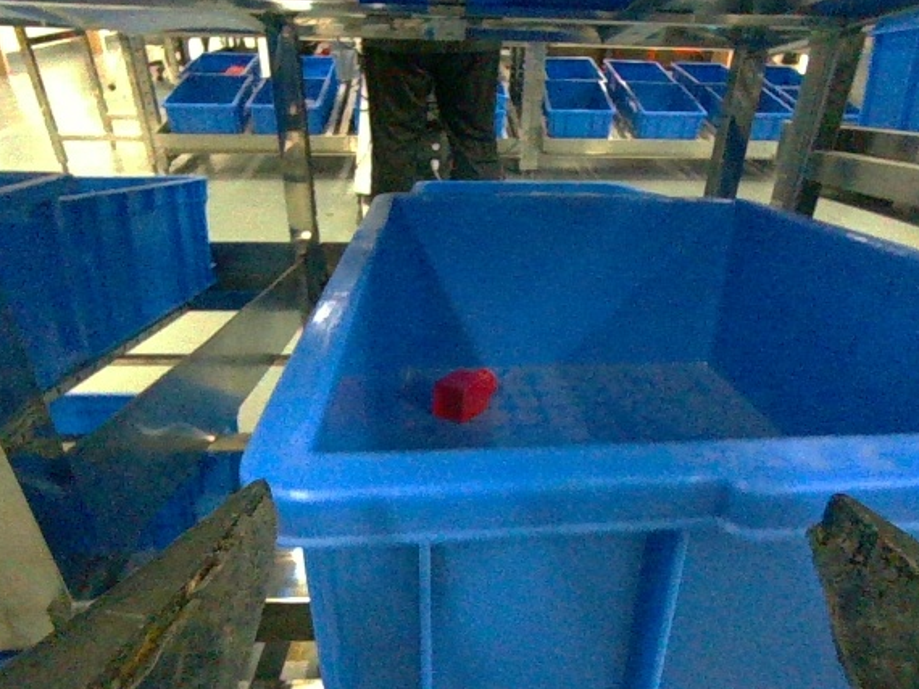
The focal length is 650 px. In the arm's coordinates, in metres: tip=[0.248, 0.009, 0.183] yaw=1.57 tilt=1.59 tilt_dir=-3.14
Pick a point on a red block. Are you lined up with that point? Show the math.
Red block: at (463, 392)
Spot straight below the gripper: below the image
Error right in the image: about -0.035 m
Error up in the image: about 0.379 m
Image right, in the arm's axes = (cos(yaw), sin(yaw)) = (cos(1.57), sin(1.57)) = (0.001, 1.000)
Image up, in the arm's axes = (-sin(yaw), cos(yaw)) = (-1.000, 0.001)
Move = error right * image right + error up * image up = -0.035 * (0.001, 1.000) + 0.379 * (-1.000, 0.001) = (-0.379, -0.035) m
Target = tip + move = (0.248, 0.009) + (-0.379, -0.035) = (-0.131, -0.026) m
Distance to move = sqrt((-0.379)^2 + (-0.035)^2) = 0.381 m
Lined up (within 0.02 m)? 0.381 >= 0.02, so no
